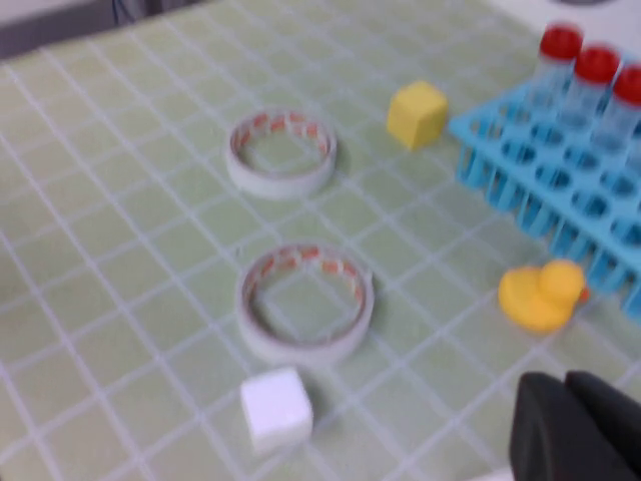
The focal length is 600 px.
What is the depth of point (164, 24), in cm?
69.4
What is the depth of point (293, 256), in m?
0.469
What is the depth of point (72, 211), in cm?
49.8
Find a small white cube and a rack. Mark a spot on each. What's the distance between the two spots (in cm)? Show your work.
Small white cube: pixel (275, 405), depth ≈ 36.3 cm
Rack: pixel (541, 170), depth ≈ 48.9 cm
Difference in the image plane ≈ 25.8 cm
Depth difference = 48.9 - 36.3 = 12.6 cm
Straight-line distance = sqrt(difference in the image plane^2 + depth difference^2) = sqrt(25.8^2 + 12.6^2) = 28.7 cm
